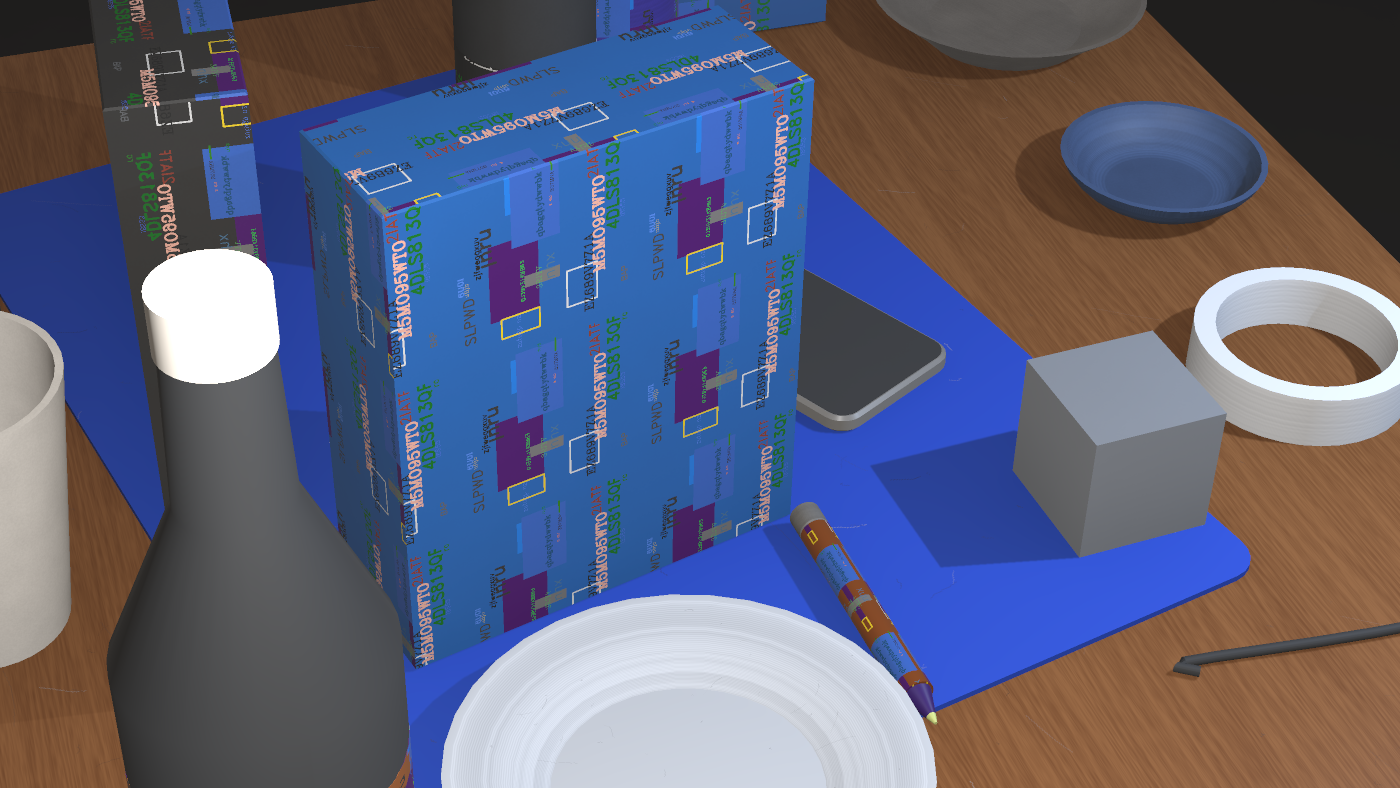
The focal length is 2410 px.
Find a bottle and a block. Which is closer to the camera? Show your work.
Bottle: pixel (247, 574), depth ≈ 58.7 cm
Block: pixel (1117, 442), depth ≈ 90.4 cm
Compare the depths: 58.7 < 90.4
Closer: bottle
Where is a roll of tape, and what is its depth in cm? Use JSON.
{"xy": [1286, 400], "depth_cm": 98.5}
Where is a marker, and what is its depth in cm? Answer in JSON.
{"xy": [863, 606], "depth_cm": 89.4}
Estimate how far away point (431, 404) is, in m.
0.81
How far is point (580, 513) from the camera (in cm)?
88.3
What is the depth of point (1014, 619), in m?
0.91
